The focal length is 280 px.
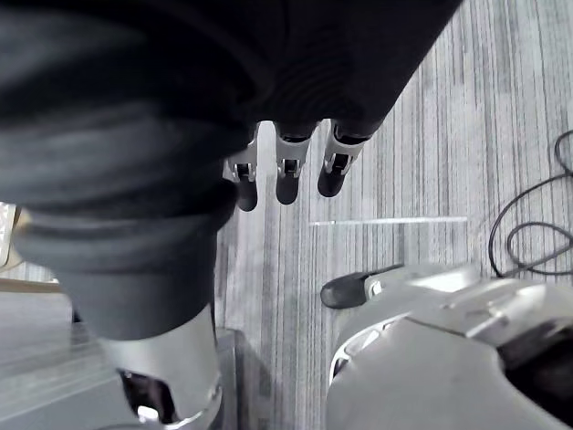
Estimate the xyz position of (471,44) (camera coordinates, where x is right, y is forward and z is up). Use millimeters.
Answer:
(378, 584, 349)

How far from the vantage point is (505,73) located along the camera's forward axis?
557 millimetres

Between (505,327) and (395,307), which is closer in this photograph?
(505,327)

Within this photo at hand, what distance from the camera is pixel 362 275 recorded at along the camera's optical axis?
1.945 ft

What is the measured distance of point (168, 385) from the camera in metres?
0.066

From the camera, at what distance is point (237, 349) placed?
2.144 feet

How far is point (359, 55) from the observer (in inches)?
2.53

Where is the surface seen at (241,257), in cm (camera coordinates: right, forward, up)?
(-11.7, 70.4, -11.1)

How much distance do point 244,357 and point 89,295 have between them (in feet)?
2.311

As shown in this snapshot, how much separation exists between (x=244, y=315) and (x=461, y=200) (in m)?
0.547

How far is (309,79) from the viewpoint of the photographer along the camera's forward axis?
0.070 metres

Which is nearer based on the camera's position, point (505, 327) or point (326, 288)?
point (505, 327)

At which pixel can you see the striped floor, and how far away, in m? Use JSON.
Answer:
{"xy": [467, 104], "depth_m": 0.574}

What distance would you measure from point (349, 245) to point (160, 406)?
1.897 feet

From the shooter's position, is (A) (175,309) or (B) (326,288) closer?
(A) (175,309)

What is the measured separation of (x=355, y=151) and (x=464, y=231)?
1.705ft

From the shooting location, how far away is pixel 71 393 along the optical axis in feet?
1.162

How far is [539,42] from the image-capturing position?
54.3 centimetres
